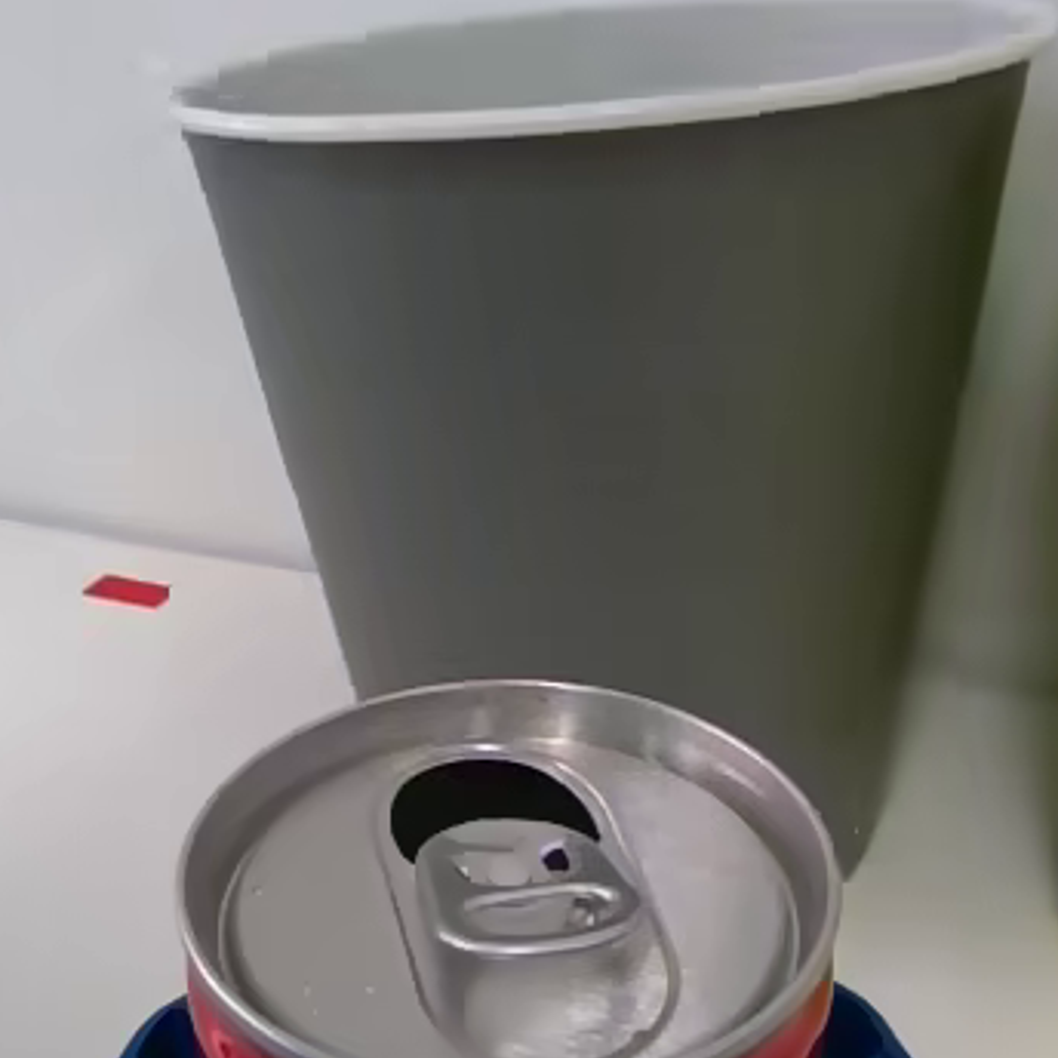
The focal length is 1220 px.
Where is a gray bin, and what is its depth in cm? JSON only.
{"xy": [699, 358], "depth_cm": 22.9}
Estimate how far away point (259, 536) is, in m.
0.561
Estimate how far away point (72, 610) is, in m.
0.547
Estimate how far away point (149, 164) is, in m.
0.481
